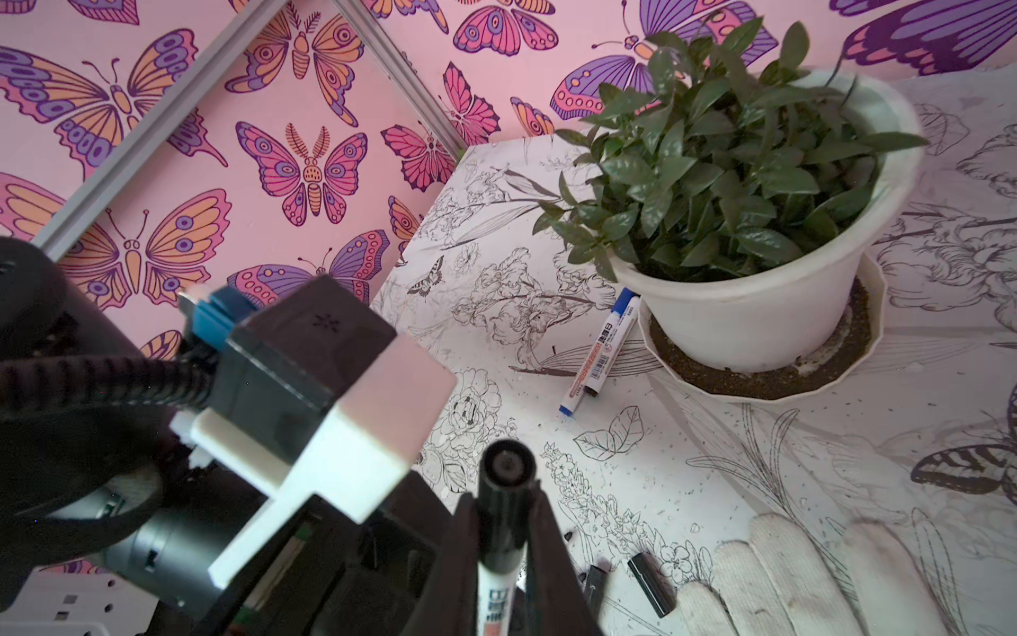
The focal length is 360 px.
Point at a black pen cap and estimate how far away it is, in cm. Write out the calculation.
Pixel: (506, 462)
Edge pixels: (499, 572), (509, 439)
Size in pixels = sqrt((509 - 499)^2 + (572 - 439)^2) = 133 px
True size ≈ 3.0 cm
Depth = focal length * true size / size in pixels = 360 * 3.0 / 133 = 8.1 cm
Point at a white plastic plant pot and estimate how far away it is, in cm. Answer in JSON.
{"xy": [870, 274], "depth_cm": 25.9}
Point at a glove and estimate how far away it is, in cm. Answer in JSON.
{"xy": [778, 590], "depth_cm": 21.6}
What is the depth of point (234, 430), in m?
0.083
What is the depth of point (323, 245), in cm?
69.5
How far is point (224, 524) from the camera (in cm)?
12.3
